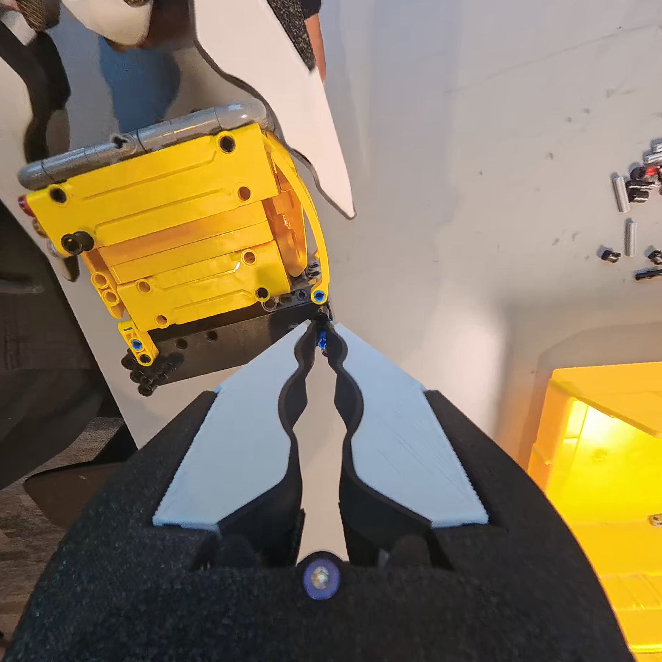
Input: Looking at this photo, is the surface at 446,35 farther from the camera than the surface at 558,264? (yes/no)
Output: no
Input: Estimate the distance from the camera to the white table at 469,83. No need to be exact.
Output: 22 centimeters
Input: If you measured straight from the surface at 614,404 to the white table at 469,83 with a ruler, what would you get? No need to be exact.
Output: 21 centimeters
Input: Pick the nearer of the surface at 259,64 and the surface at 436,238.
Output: the surface at 259,64
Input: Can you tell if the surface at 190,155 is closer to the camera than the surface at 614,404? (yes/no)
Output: yes
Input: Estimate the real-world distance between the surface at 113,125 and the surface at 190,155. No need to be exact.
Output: 14 centimeters
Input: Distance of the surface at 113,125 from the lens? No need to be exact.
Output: 22 centimeters
